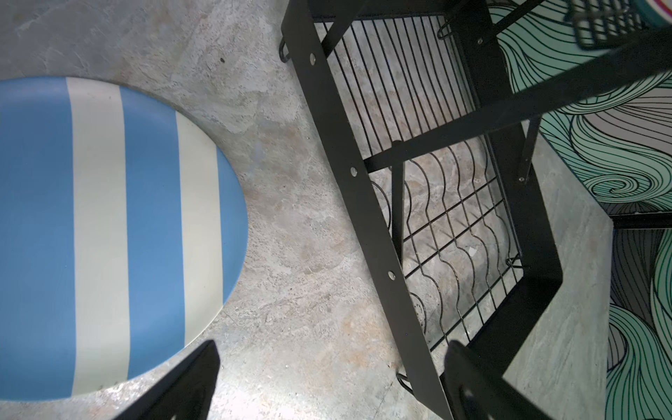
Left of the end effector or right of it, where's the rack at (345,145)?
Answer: right
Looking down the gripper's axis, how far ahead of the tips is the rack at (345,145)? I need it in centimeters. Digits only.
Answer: 14.1
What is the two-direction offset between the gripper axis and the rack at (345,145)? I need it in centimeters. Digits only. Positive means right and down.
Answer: [1.2, -4.6]
